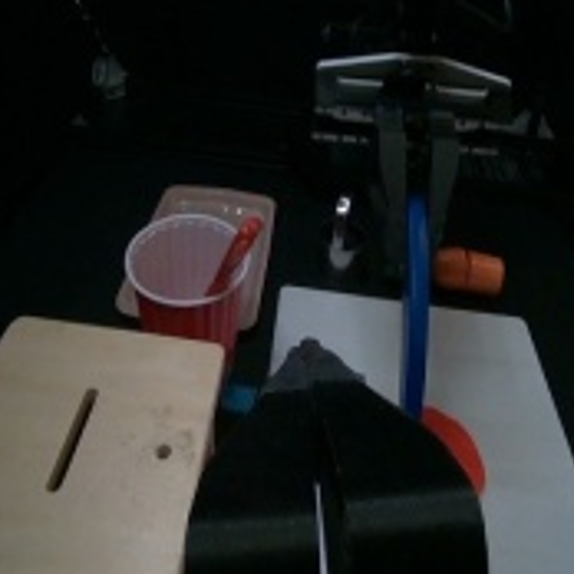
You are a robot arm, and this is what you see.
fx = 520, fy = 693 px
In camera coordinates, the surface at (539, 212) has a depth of 69.4 centimetres.
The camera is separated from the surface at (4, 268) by 56.1 centimetres.
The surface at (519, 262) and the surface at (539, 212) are 10.8 centimetres apart.
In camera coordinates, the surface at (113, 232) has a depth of 61.3 centimetres.
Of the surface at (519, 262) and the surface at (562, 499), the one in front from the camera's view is the surface at (562, 499).
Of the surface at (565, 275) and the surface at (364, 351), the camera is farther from the surface at (565, 275).
